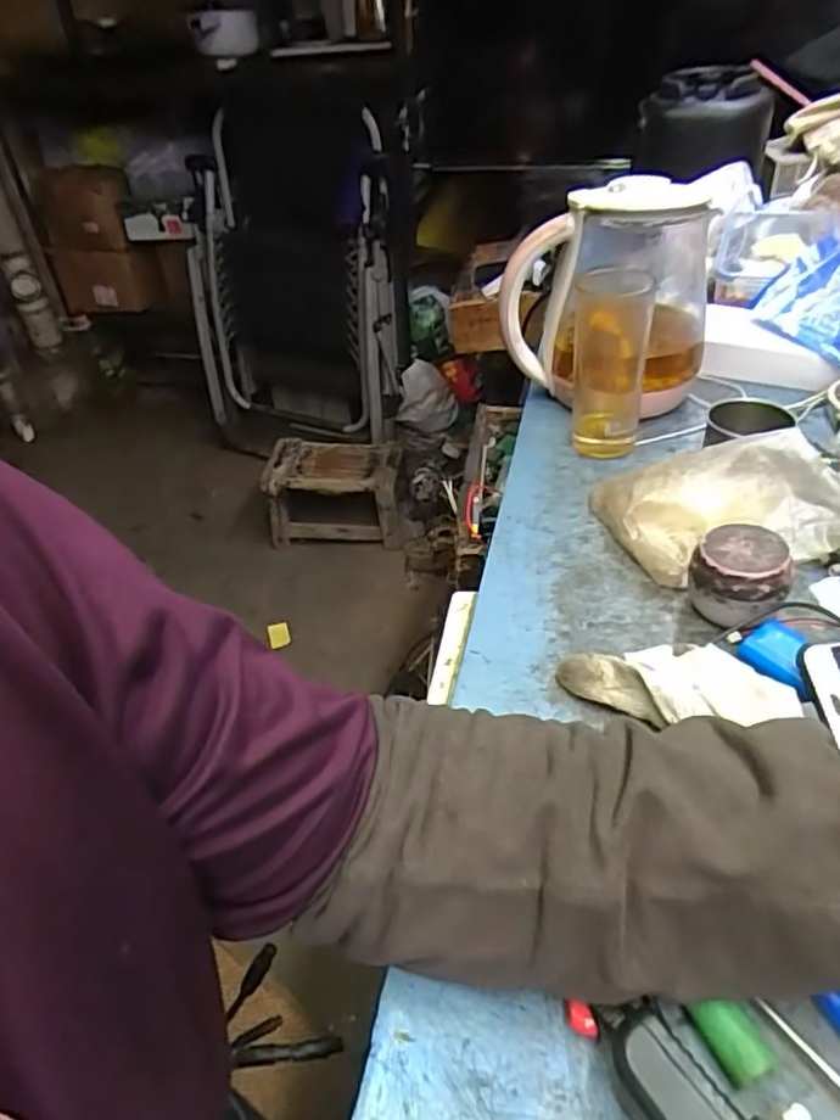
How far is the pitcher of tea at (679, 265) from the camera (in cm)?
66.6
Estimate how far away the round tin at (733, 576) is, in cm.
46.7
